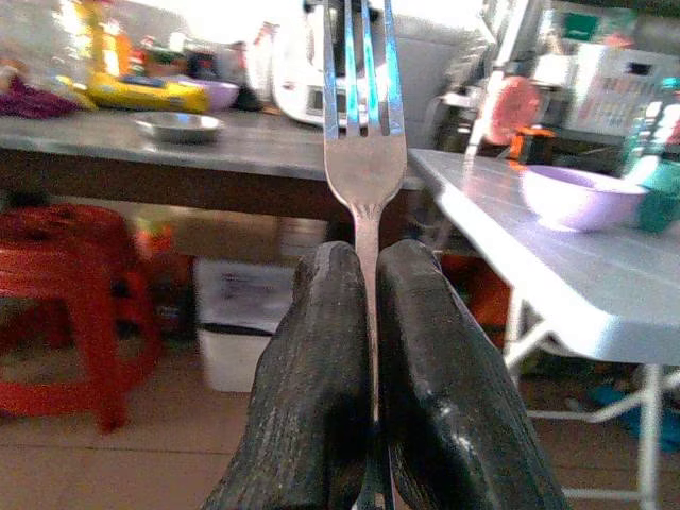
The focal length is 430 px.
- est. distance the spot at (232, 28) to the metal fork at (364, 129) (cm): 124.1
